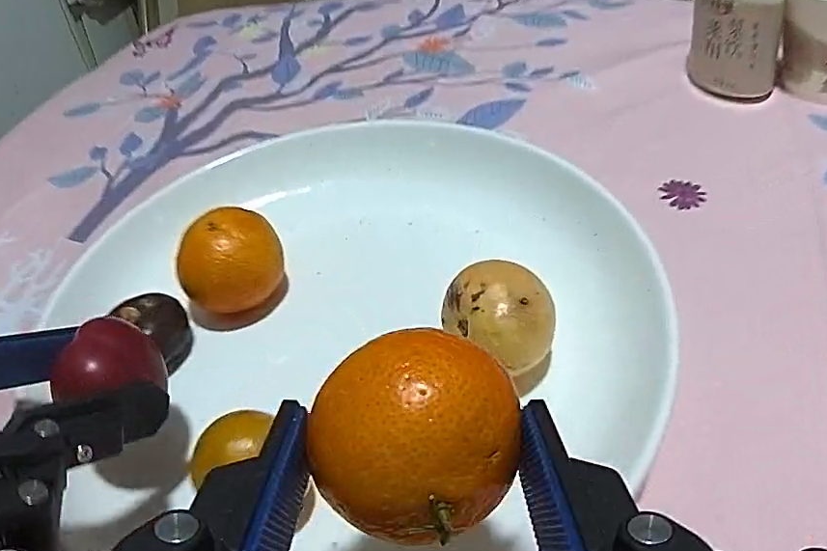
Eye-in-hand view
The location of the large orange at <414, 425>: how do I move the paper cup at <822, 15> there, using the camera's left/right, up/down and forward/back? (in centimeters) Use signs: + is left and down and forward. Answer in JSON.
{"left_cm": 27.0, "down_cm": 19.5, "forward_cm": -19.6}

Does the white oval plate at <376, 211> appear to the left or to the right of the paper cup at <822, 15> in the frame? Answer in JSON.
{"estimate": "left"}

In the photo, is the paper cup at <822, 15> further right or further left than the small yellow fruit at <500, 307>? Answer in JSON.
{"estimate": "right"}

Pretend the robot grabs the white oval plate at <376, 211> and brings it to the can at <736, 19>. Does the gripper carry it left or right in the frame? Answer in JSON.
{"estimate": "right"}

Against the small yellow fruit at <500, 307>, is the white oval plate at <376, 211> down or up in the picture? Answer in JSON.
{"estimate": "up"}

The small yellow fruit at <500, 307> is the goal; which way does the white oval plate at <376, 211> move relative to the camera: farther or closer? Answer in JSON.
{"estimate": "closer"}

